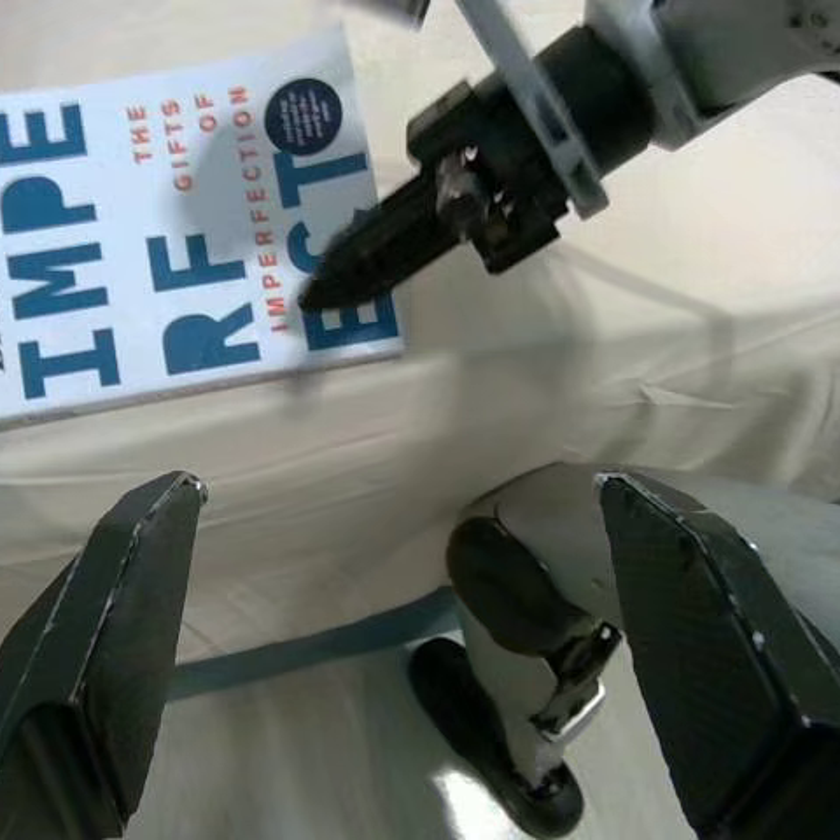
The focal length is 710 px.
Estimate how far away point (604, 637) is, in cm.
42.7
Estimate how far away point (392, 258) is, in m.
0.28
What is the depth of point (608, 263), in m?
0.37
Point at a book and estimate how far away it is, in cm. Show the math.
Location: (123, 235)
Edges: (123, 79), (173, 392)
Size in pixels = sqrt((173 - 123)^2 + (392 - 79)^2) = 317 px
Physical size ≈ 15.1 cm
Distance = focal length * physical size / size in pixels = 710 * 15.1 / 317 = 33.8 cm
